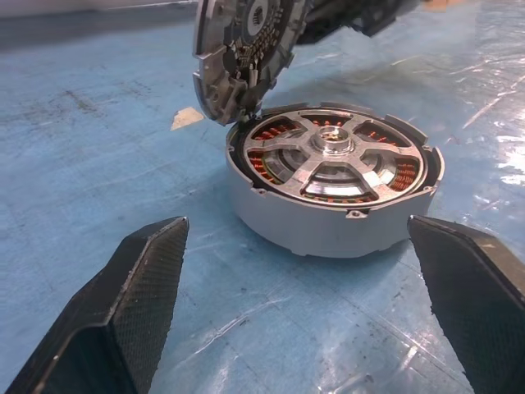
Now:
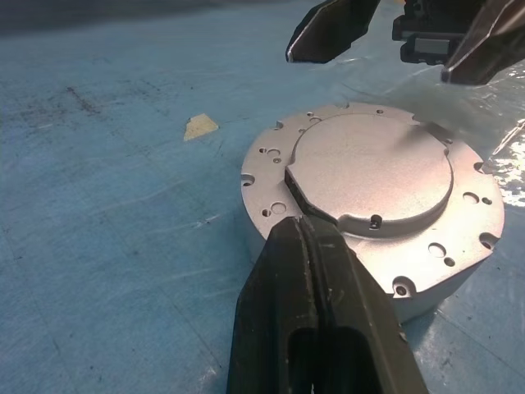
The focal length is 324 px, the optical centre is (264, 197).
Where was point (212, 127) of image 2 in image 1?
[197, 118]
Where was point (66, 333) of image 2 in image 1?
[61, 280]
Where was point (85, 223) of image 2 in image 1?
[80, 198]
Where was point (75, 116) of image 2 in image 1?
[73, 114]
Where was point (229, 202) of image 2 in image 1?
[210, 177]
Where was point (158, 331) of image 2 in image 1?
hidden
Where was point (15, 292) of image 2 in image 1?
[17, 251]
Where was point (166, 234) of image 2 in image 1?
[151, 203]
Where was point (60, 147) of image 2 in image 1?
[59, 139]
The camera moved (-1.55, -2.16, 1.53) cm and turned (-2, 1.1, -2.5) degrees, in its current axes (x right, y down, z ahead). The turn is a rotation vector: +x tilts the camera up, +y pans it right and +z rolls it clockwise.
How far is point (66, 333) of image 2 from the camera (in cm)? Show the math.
In image 1: (61, 280)
Lens distortion: small
With the camera's turn undone = (61, 280) rotated by (2, -1.1, 2.5) degrees = (51, 260)
Disparity in y = 260 − 333 = -73 px
Pixels from centre = 260 − 197 = 63 px
Depth = (focal length × move down − pixels from centre × move ahead) ÷ disparity = (324 × (-2.16) − 63 × 1.53) ÷ (-73) = (-699.84 − 96.39) ÷ (-73) = -796.23 ÷ (-73) = 10.9 cm
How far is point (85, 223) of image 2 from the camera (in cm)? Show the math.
In image 1: (80, 198)
Lens distortion: small
With the camera's turn undone = (80, 198) rotated by (2, -1.1, 2.5) degrees = (72, 178)
Disparity in y = 178 − 223 = -45 px
Pixels from centre = 178 − 197 = -19 px
Depth = (focal length × move down − pixels from centre × move ahead) ÷ disparity = (324 × (-2.16) − (-19) × 1.53) ÷ (-45) = (-699.84 − (-29.07)) ÷ (-45) = -670.77 ÷ (-45) = 14.9 cm
